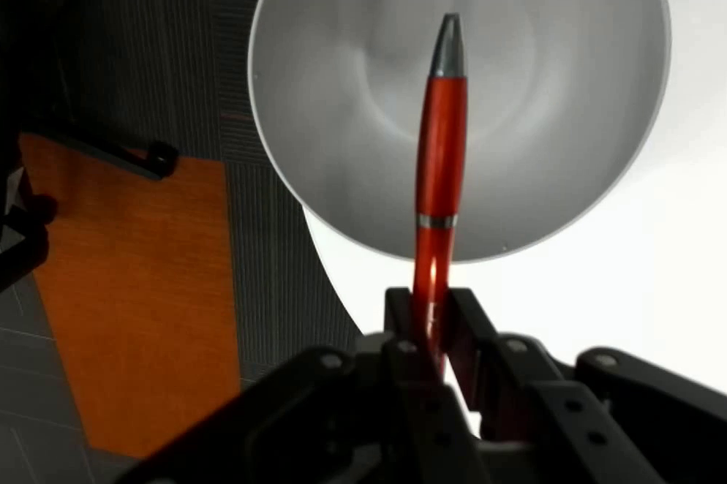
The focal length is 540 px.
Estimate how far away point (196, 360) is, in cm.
153.0
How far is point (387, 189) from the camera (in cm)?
29.6
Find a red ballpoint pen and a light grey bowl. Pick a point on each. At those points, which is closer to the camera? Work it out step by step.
Red ballpoint pen: at (440, 147), depth ≈ 15.1 cm
Light grey bowl: at (560, 169), depth ≈ 27.1 cm
Compare the depths: 15.1 < 27.1
Closer: red ballpoint pen
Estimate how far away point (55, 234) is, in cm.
137.8
